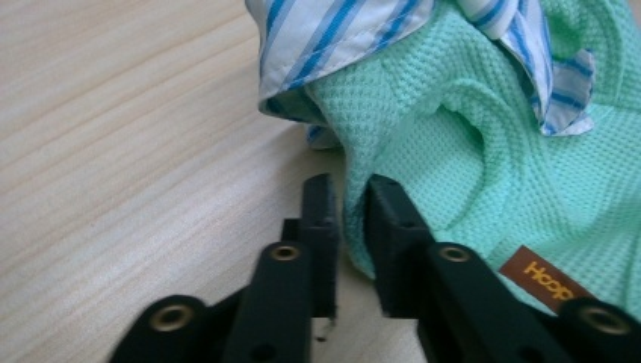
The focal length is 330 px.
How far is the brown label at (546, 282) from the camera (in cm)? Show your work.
True size: about 1.1 cm
Endpoints: (536, 297), (557, 268)
Apparent size = sqrt((557 - 536)^2 + (297 - 268)^2) = 36 px
Depth = focal length * true size / apparent size = 330 * 1.1 / 36 = 10.1 cm
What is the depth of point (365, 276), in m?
0.105
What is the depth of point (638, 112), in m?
0.119
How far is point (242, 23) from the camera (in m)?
0.156
